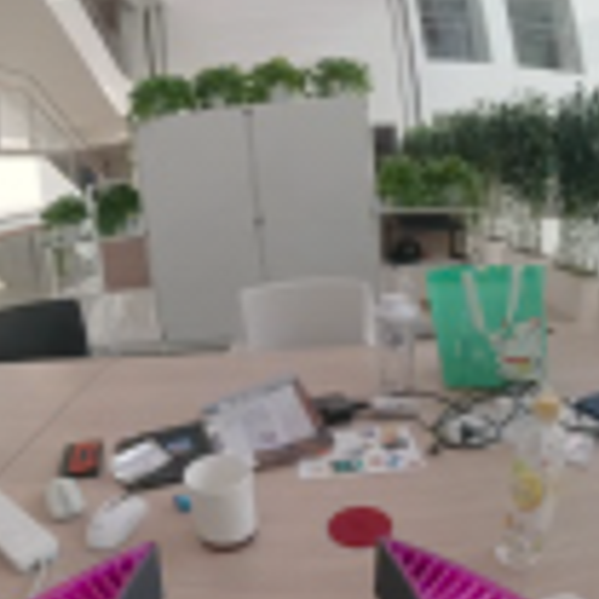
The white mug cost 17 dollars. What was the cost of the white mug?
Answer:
17 dollars
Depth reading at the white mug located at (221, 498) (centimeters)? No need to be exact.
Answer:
It's 58cm away.
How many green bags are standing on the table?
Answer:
Just one
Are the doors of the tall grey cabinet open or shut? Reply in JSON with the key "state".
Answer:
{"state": "shut"}
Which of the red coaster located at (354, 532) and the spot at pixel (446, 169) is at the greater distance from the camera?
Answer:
The spot at pixel (446, 169), it's more distant.
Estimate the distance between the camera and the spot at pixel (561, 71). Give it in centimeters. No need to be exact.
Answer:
Maybe 663cm.
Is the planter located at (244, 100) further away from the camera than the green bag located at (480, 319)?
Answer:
yep
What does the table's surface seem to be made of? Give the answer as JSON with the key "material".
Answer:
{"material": "wood or wood-effect laminate"}
